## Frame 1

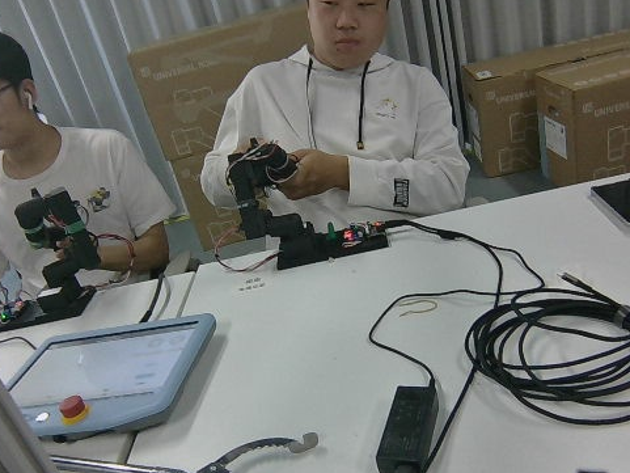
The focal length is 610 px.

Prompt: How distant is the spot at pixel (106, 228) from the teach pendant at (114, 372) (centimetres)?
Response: 58.0

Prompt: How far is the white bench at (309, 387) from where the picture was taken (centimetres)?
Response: 74.8

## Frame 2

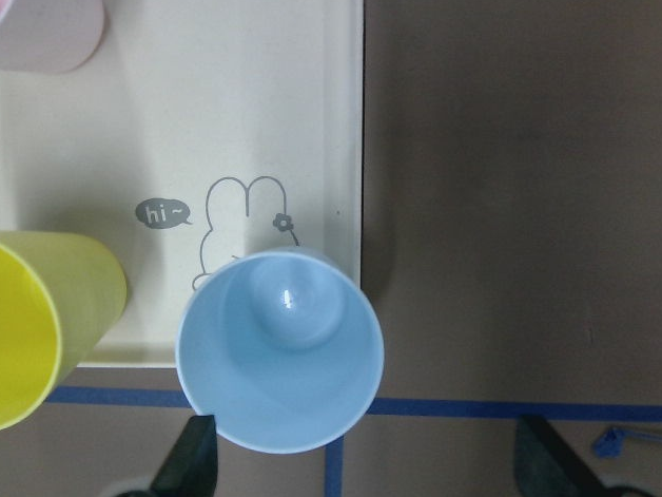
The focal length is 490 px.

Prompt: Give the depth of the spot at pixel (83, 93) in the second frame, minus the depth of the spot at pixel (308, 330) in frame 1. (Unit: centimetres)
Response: -61.7

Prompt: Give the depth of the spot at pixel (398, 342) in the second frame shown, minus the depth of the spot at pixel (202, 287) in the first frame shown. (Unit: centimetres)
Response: -79.2

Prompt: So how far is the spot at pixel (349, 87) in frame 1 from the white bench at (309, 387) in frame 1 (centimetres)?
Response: 76.1

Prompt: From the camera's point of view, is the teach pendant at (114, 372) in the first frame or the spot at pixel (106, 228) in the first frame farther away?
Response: spot at pixel (106, 228) in the first frame

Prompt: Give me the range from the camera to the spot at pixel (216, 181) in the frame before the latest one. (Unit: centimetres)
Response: 137.7

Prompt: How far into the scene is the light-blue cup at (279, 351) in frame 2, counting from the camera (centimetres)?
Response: 24.7

